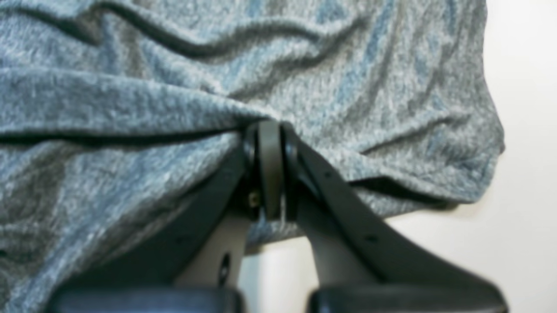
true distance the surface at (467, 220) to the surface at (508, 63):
0.139 meters
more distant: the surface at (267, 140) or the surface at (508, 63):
The surface at (508, 63)
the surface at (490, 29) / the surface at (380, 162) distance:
0.169 meters
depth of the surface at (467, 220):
0.162 meters
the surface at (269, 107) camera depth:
0.135 meters
